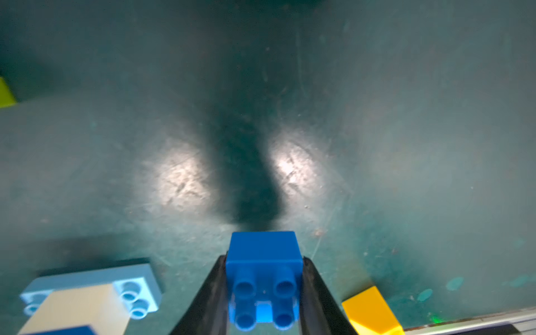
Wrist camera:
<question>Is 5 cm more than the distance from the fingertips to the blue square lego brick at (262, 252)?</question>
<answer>yes</answer>
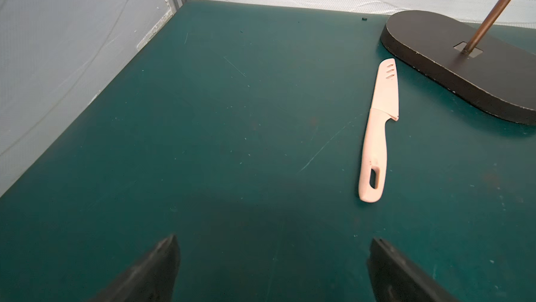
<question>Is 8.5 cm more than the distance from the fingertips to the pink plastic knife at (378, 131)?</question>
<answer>no</answer>
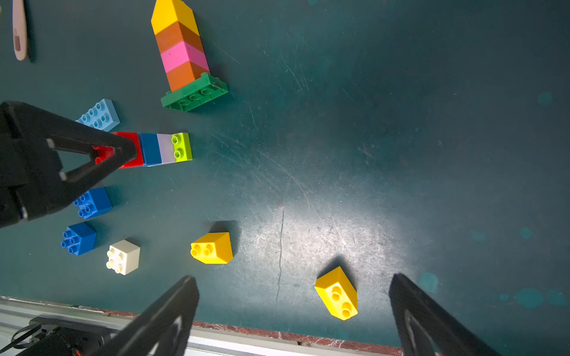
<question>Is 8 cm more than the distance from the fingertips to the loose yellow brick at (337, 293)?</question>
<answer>no</answer>
